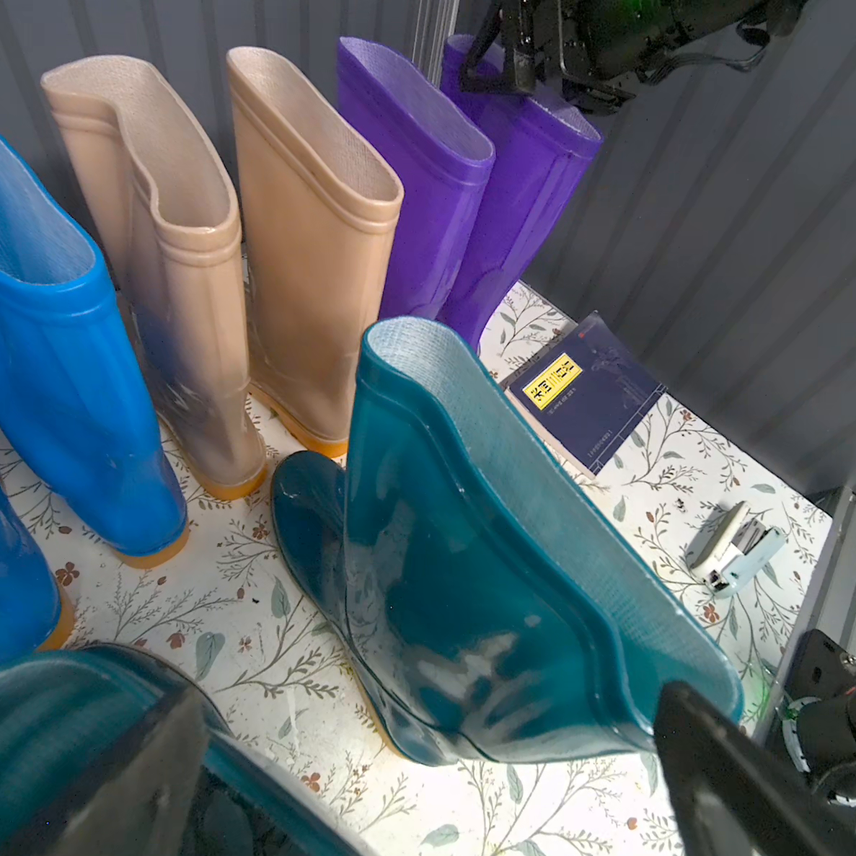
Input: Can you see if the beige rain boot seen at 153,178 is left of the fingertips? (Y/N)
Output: Y.
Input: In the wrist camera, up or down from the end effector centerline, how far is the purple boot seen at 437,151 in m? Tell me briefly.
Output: Estimate: 0.097 m up.
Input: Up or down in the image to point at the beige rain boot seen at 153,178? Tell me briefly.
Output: Looks like up.
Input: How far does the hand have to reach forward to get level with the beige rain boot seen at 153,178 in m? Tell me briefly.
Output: Still 0.206 m.
